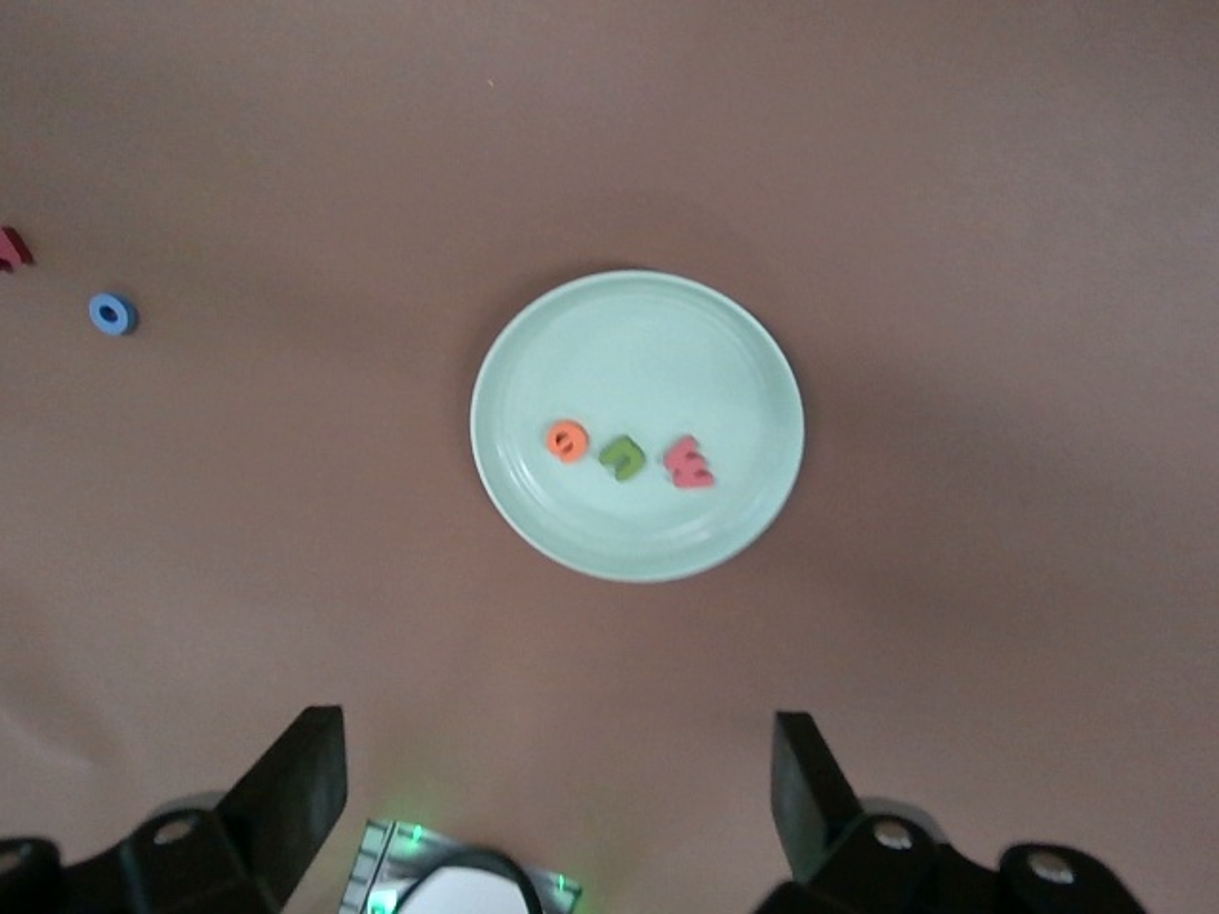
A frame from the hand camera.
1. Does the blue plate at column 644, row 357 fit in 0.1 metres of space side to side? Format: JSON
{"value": false}
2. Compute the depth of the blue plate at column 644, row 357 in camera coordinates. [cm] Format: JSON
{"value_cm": 44.2}
